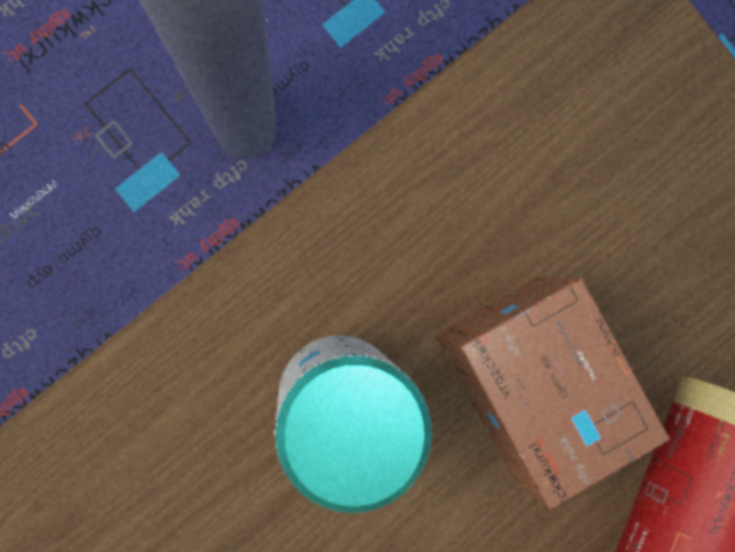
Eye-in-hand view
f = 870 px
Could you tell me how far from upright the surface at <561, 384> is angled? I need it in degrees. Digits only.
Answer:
90
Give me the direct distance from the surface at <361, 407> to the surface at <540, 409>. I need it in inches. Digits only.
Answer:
4.0
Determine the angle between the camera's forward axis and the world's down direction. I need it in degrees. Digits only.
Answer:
5
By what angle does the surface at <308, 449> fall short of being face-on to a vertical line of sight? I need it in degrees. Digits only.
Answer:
0
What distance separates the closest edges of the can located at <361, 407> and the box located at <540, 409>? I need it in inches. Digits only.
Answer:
1.2
